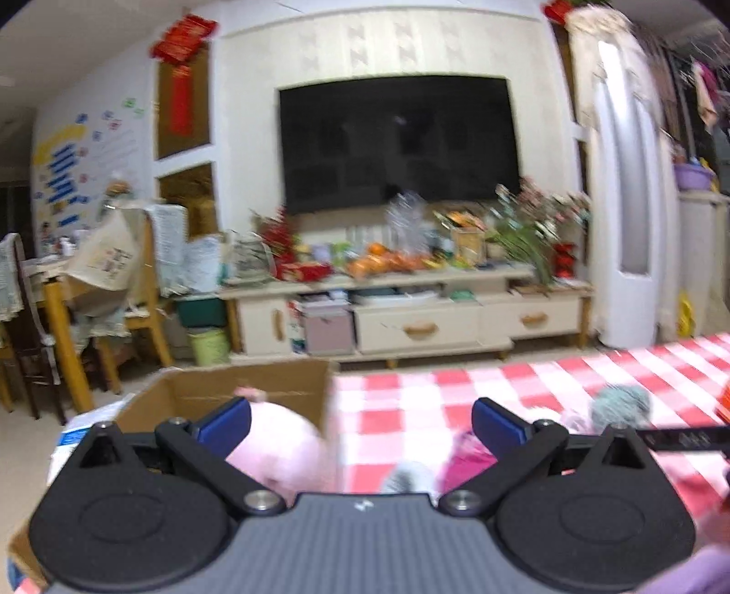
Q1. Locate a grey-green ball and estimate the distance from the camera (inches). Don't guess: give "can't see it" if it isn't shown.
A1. [620, 405], 8.7 inches

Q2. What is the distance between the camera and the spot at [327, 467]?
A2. 7.3 inches

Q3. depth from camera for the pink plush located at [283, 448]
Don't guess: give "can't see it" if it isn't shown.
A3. 7.1 inches

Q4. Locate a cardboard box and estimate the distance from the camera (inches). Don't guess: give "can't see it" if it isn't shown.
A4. [274, 383], 12.7 inches

